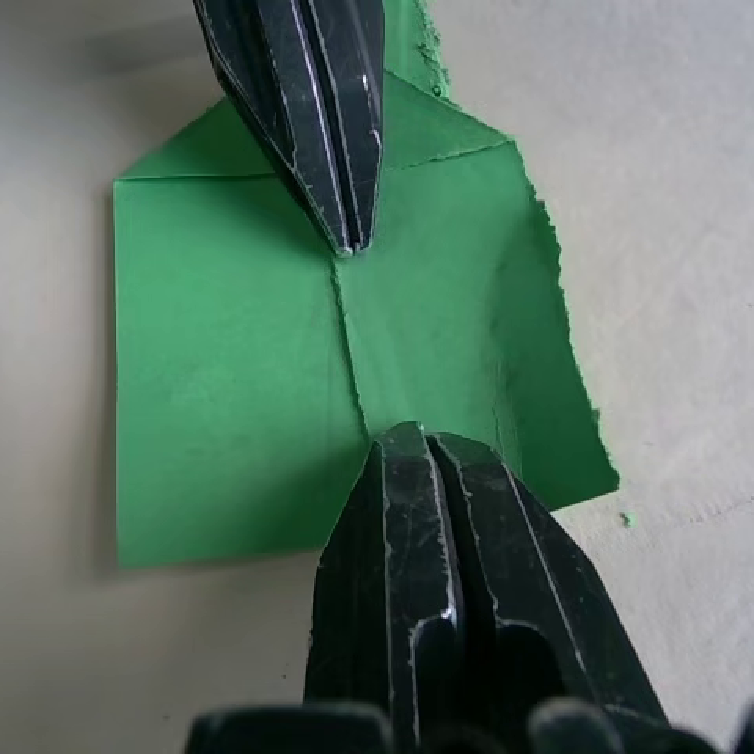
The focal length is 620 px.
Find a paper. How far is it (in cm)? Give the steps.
Pixel: (269, 352)
Endpoints: (118, 351), (557, 277)
Size in the image = √((557 − 118)² + (351 − 277)²) = 445 px
Physical size ≈ 8.4 cm
Depth = focal length × physical size / size in the image = 620 × 8.4 / 445 = 11.7 cm
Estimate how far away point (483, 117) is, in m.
0.14
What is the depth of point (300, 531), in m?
0.10
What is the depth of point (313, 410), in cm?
11.1
